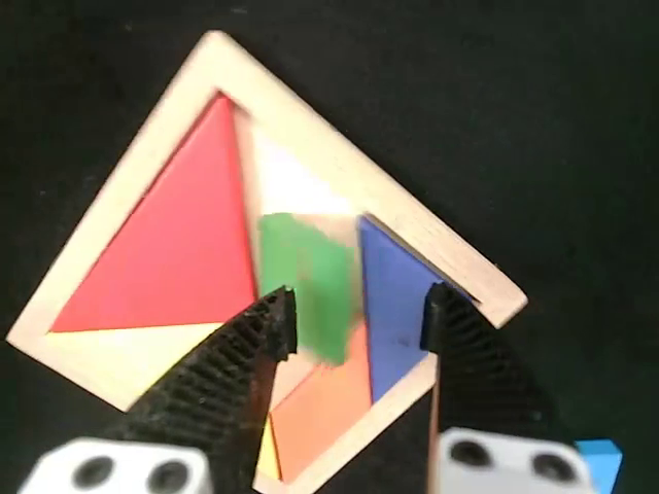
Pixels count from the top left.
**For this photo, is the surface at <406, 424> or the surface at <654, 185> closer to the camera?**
the surface at <654, 185>

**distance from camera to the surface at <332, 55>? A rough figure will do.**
132 mm

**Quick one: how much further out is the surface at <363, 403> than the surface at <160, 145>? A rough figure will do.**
30 mm

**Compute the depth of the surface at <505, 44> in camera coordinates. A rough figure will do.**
131 mm

